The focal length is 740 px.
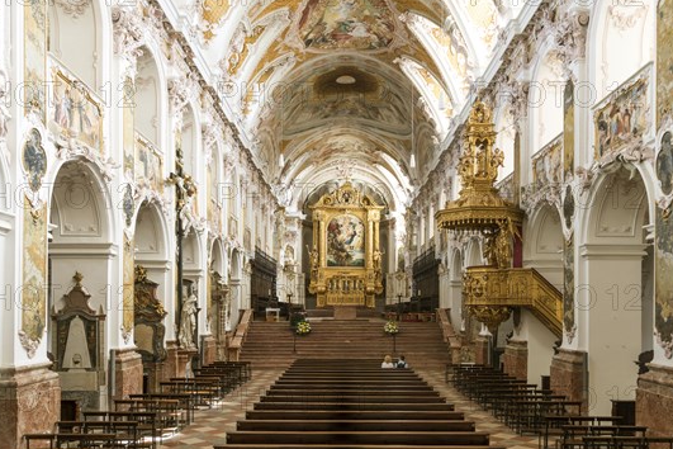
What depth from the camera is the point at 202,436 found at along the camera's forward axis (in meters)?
12.5

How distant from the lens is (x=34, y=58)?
1017 centimetres

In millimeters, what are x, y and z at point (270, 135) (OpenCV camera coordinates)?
(-3439, -4663, 38937)

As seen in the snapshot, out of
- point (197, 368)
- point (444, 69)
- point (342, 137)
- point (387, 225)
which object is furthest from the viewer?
point (387, 225)

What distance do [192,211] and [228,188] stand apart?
21.8ft

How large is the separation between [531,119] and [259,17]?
11.1 meters

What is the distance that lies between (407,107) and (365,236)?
16.2m

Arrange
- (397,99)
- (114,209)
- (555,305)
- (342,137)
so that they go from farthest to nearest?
1. (342,137)
2. (397,99)
3. (555,305)
4. (114,209)

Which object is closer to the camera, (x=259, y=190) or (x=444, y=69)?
(x=444, y=69)

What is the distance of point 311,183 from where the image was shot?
2124 inches

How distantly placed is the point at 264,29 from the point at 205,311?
34.2 ft

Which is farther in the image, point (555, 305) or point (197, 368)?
point (197, 368)

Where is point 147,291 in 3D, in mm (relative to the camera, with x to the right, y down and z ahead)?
(-4049, 1427, 15982)

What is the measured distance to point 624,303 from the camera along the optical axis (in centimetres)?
1368

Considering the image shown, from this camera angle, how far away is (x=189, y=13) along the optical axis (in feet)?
62.1

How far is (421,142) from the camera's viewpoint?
38.4 m

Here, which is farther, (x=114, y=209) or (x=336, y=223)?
(x=336, y=223)

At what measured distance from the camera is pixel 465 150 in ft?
60.5

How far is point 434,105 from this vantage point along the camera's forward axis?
3183cm

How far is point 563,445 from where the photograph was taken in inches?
391

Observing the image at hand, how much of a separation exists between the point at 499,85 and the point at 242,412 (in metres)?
11.7

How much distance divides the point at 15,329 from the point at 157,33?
935 centimetres

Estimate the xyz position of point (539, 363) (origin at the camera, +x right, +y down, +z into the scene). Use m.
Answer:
(4.81, 3.29, 17.60)
